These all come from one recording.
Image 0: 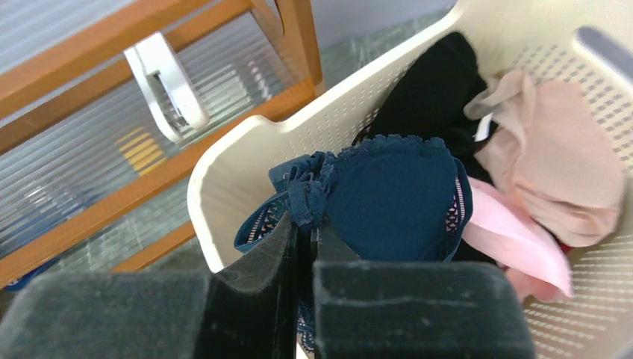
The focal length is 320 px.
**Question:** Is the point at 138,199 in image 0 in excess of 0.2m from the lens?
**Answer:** yes

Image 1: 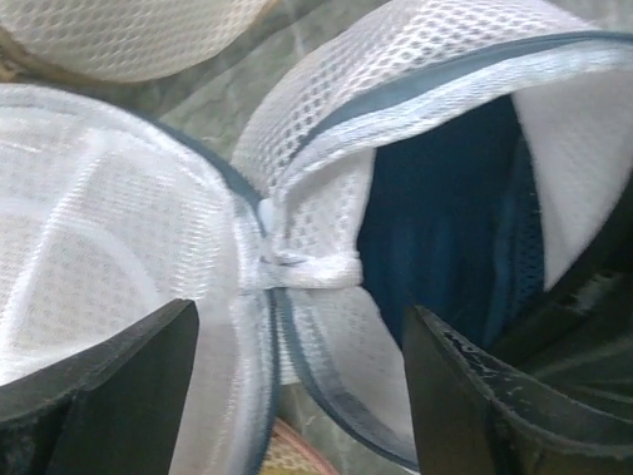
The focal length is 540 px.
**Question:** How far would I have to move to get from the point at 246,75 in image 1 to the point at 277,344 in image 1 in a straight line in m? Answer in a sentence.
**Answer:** I get 0.142m.

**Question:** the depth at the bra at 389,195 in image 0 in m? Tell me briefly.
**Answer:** 0.149m.

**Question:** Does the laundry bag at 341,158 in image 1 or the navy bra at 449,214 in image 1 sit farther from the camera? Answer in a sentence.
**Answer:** It's the navy bra.

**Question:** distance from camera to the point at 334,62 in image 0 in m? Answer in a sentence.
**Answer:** That's 0.468m.

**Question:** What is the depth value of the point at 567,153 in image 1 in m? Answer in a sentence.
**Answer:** I'd estimate 0.208m.

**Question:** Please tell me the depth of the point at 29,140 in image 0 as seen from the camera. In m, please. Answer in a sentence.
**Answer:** Its depth is about 0.305m.

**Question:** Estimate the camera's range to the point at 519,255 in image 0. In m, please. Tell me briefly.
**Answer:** About 0.225m from the camera.

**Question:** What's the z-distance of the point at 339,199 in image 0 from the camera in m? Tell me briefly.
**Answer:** 0.145m or so.

